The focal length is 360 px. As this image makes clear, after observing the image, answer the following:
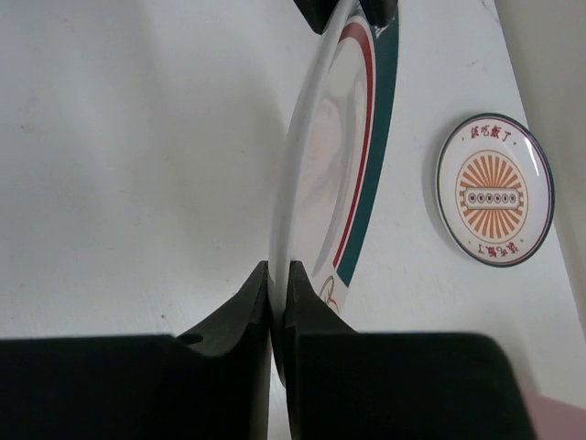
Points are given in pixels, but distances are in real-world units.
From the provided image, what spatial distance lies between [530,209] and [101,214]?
47.0 centimetres

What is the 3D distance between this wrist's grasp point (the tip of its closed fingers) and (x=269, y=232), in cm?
19.1

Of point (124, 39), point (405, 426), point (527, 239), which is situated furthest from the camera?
point (527, 239)

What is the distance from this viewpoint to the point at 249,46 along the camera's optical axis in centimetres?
34.4

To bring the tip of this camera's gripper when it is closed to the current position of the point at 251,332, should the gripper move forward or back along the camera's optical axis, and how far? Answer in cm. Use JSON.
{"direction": "back", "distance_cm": 7.0}

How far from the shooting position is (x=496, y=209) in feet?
1.40

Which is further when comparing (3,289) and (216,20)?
(216,20)

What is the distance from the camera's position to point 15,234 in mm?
275

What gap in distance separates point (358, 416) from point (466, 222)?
0.42m

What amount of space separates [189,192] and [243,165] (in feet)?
0.18

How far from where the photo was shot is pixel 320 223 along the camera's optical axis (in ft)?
0.63

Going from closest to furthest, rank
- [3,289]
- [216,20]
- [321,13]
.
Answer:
[321,13], [3,289], [216,20]

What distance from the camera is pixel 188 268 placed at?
1.032 ft

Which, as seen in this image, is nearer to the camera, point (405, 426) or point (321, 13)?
point (405, 426)

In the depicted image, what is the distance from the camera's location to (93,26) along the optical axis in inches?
11.88

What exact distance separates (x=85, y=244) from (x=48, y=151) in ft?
0.26

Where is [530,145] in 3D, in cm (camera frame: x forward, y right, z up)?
(43.9, 29.0, 9.5)

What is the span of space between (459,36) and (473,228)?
23.1cm

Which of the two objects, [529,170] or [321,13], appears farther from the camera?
[529,170]

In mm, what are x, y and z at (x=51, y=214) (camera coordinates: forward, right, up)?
(284, -193, 7)

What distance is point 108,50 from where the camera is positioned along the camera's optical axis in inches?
11.98

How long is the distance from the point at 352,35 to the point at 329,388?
145 millimetres

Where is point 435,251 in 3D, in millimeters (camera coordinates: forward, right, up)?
(399, 156, -32)

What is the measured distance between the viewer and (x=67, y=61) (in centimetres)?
29.4

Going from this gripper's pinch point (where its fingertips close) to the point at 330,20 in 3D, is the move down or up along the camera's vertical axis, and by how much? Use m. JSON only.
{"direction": "up", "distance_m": 0.082}

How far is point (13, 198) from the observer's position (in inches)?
10.88

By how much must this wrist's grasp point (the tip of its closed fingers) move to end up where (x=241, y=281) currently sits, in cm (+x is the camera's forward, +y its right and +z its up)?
(18.0, -4.3, -3.4)
